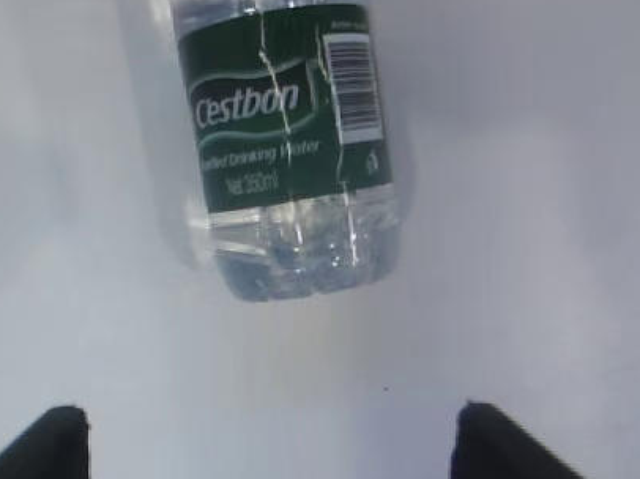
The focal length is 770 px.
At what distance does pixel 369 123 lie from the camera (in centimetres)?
23.1

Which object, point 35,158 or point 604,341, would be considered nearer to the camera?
point 35,158

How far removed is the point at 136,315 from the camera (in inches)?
10.73

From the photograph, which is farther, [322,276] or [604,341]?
[604,341]

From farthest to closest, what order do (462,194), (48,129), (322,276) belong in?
1. (462,194)
2. (48,129)
3. (322,276)

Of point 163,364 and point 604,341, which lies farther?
point 604,341

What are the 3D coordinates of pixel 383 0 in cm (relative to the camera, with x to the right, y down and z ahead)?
(2.2, -8.3, 27.7)

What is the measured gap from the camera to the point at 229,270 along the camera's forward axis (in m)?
0.238

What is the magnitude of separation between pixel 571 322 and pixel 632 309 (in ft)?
0.077

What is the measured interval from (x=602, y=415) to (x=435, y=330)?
72mm

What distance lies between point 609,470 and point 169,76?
218 mm

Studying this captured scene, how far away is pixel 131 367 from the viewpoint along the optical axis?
273mm

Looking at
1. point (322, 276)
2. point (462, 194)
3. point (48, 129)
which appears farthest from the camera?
point (462, 194)

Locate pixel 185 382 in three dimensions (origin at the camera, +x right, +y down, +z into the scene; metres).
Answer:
(-0.049, 0.052, 0.277)

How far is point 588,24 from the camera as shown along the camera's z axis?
288 millimetres

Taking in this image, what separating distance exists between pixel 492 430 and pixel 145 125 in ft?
0.631

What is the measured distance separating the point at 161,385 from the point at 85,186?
0.076m

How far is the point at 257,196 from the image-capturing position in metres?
0.223

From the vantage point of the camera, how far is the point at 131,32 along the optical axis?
26.5 cm

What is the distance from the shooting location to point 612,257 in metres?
0.296

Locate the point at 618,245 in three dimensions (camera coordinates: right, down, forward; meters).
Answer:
(0.109, 0.002, 0.296)

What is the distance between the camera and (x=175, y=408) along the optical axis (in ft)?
0.908

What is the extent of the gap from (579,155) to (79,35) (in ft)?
0.598
